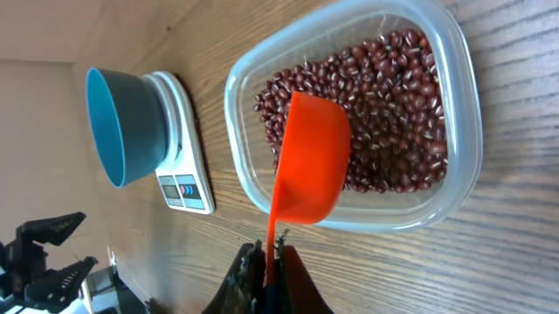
farther from camera: the spot at pixel (151, 69) or the spot at pixel (61, 213)? spot at pixel (61, 213)
The spot at pixel (165, 46) is how far from the camera? I need it in centimeters. A rough figure will do. 43
camera to the spot at pixel (257, 128) distance pls
I need it in centimeters. A rough figure will do. 22
Find the depth of the spot at pixel (349, 267). I need it in centimeters. A rough figure will do. 25
How far away from the viewer does the spot at pixel (272, 17) sit? I need it in centimeters. A rough figure will do. 26
